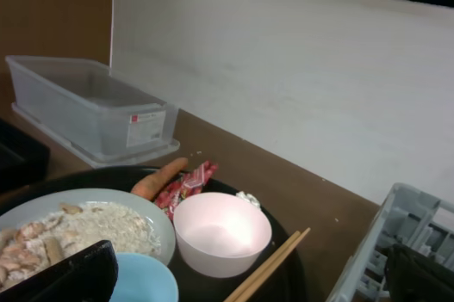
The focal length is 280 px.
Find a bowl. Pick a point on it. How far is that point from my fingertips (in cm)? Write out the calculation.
Where the fingertips would meet: pixel (246, 256), depth: about 9.5 cm
Bowl: pixel (222, 231), depth: about 39.0 cm
Forward = object depth - fingertip depth = 39.0 - 9.5 = 29.5 cm
Right of the fingertips: about -3.4 cm
Down from the fingertips: about 7.4 cm
Total distance = sqrt(forward^2 + right^2 + down^2) = sqrt(29.5^2 + (-3.4)^2 + 7.4^2) = 30.6 cm
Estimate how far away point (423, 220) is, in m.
0.451
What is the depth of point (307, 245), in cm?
42.2
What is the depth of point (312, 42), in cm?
61.7
